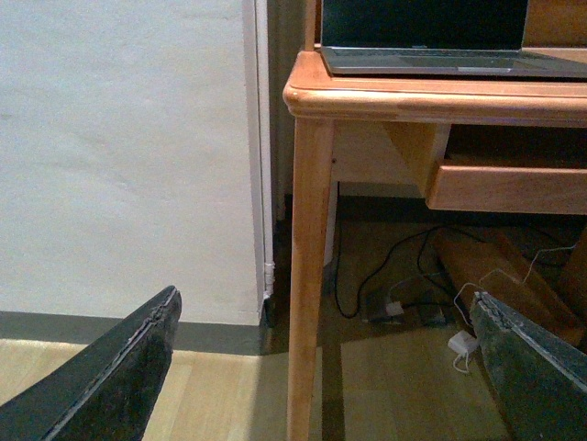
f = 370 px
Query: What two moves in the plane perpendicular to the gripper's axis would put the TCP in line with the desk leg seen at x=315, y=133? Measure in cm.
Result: 1.2 centimeters to the right, 2.9 centimeters down
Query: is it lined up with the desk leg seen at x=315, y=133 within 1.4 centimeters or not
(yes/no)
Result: no
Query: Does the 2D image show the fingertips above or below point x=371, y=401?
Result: above
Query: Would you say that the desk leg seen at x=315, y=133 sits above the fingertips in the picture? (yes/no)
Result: yes
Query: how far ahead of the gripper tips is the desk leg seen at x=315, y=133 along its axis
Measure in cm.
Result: approximately 26.9 centimeters
